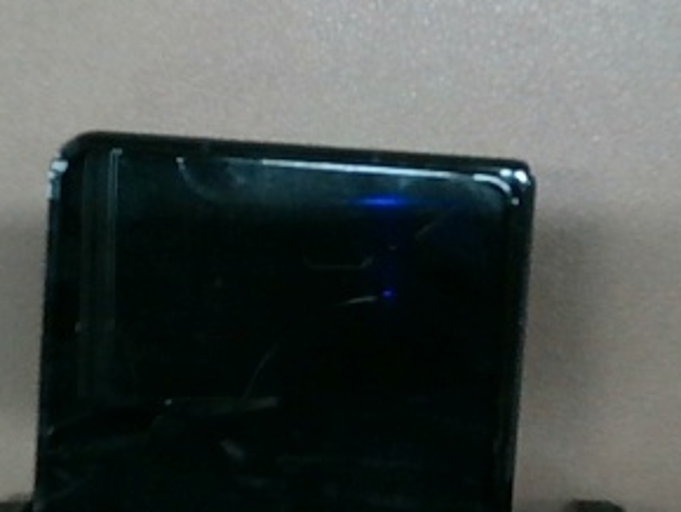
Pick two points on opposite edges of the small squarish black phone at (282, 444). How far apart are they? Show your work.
Real size ≈ 6.8 cm
Endpoints: (40, 431), (514, 458)
Apparent size = √((514 - 40)² + (458 - 431)²) = 475 px
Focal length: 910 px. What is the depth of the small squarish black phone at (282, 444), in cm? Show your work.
Distance = focal length · real size / apparent size = 910 · 6.8 / 475 = 13.0 cm
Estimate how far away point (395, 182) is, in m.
0.127
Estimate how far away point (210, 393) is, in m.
0.129
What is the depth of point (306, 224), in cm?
12.7
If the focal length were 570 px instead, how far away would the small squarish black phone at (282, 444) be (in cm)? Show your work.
Distance = focal length · real size / apparent size = 570 · 6.8 / 475 = 8.2 cm
